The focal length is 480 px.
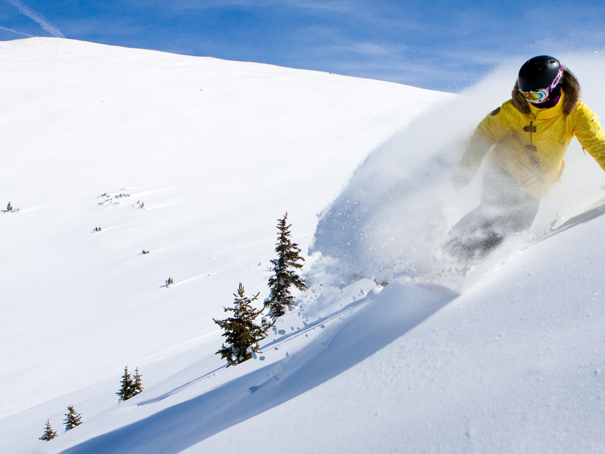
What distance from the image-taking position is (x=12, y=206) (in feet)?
122

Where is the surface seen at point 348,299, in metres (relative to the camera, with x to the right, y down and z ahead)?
(0.61, 0.91, 5.95)

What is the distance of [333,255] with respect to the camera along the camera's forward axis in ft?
14.3

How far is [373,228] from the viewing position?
4.13m

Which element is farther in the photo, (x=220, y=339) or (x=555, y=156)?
(x=220, y=339)

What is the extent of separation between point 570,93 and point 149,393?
7088 millimetres

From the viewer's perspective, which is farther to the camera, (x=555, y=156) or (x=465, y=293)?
(x=555, y=156)

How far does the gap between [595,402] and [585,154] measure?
3.76 metres

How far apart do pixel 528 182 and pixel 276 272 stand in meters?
9.48

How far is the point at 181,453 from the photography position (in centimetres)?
283

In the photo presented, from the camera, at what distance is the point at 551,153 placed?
3.77m

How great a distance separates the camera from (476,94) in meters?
5.22

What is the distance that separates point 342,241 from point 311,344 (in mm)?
965

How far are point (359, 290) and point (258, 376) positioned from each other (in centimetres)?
198

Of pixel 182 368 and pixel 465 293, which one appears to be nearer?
pixel 465 293

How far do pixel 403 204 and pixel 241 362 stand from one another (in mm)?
3454

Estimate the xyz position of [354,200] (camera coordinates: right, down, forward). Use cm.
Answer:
(52, -24, 453)

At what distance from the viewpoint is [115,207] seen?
3369cm

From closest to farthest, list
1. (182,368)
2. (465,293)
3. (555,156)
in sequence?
(465,293), (555,156), (182,368)

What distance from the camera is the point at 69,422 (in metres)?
10.3

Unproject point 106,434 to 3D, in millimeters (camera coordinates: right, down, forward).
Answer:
(-1993, 2165, 5130)

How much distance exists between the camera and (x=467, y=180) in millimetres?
4086

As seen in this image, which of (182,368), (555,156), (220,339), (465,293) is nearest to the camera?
(465,293)
